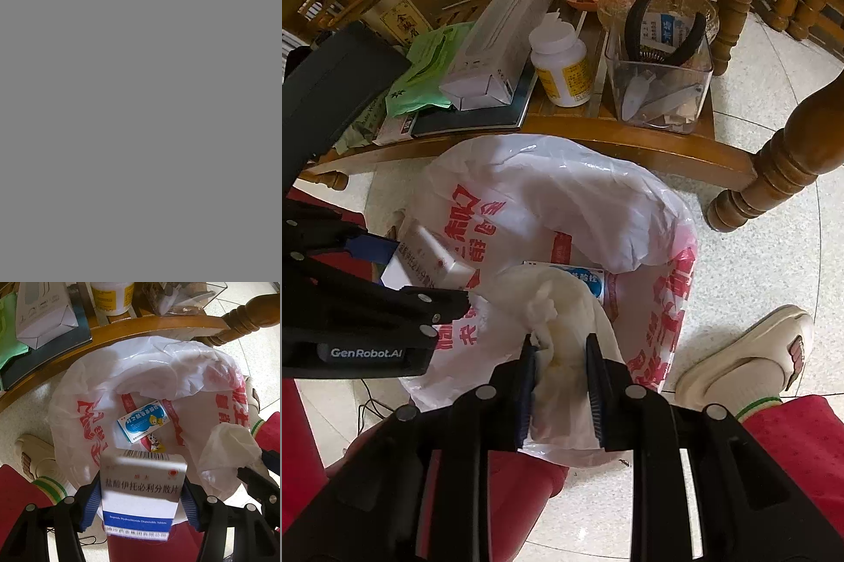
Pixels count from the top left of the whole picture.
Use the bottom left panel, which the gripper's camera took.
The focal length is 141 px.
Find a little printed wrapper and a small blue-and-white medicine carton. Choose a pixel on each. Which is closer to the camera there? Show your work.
Little printed wrapper: at (155, 442), depth: about 33.7 cm
Small blue-and-white medicine carton: at (144, 421), depth: about 30.5 cm
Comparison: 30.5 < 33.7
Closer: small blue-and-white medicine carton
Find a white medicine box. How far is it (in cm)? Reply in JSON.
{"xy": [141, 489], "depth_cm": 9.3}
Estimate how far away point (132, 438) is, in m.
0.294
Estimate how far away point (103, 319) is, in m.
0.134
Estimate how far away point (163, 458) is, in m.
0.095
